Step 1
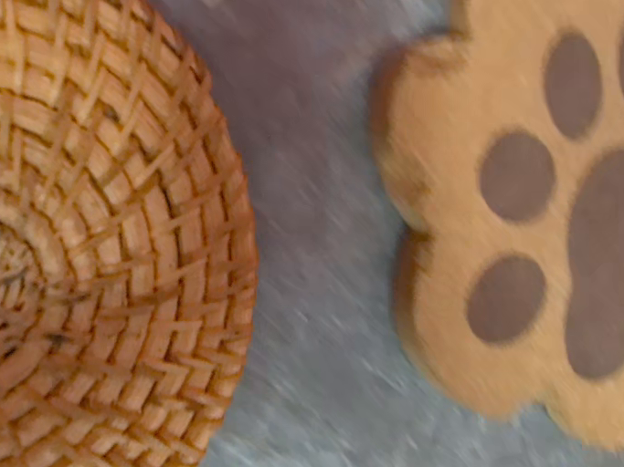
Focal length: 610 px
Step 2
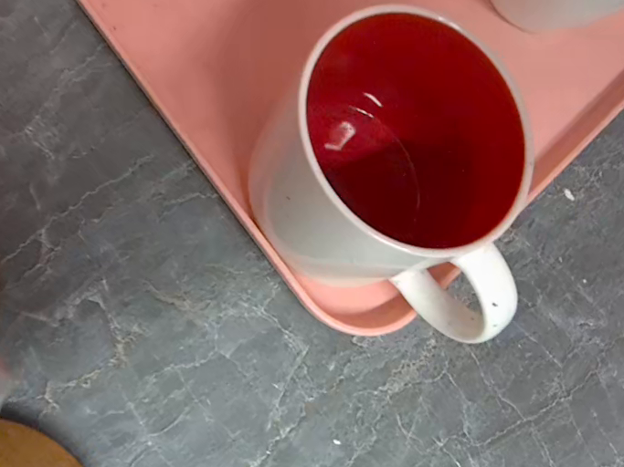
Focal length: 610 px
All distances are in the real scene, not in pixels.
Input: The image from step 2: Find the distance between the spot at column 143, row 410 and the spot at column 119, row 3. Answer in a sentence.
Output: The real-world distance between the spot at column 143, row 410 and the spot at column 119, row 3 is approximately 0.170 m.
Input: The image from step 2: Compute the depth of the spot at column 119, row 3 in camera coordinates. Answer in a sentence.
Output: The camera is separated from the spot at column 119, row 3 by 0.272 m.
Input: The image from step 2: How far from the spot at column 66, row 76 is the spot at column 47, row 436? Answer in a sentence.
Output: A straight line from the spot at column 47, row 436 to the spot at column 66, row 76 would be 0.142 m long.
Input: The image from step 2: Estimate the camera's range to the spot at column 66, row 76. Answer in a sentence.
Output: Relative to the camera, the spot at column 66, row 76 sits at a depth of 0.260 m.
